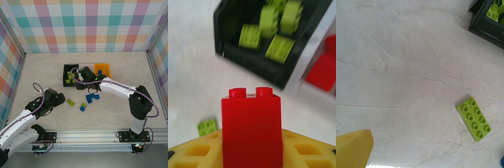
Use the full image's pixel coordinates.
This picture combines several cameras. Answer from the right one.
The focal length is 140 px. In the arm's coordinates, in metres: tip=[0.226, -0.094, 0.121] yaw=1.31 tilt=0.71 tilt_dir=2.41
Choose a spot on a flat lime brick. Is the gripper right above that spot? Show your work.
Flat lime brick: at (473, 119)
Where the gripper would land: (413, 121)
Error right in the picture ≈ 0.090 m
Error up in the picture ≈ 0.000 m
Picture right, in the arm's axes = (cos(yaw), sin(yaw)) = (cos(1.31), sin(1.31)) = (0.258, 0.966)
Picture up, in the arm's axes = (-sin(yaw), cos(yaw)) = (-0.966, 0.258)
Move = error right × picture right + error up × picture up = 0.090 × (0.258, 0.966) + 0.000 × (-0.966, 0.258) = (0.023, 0.087) m
Goal = tip + move = (0.226, -0.094) + (0.023, 0.087) = (0.249, -0.007) m
Length of the move = √(0.023² + 0.087²) = 0.090 m
Lined up (within 0.02 m)? 0.090 ≥ 0.02, so no
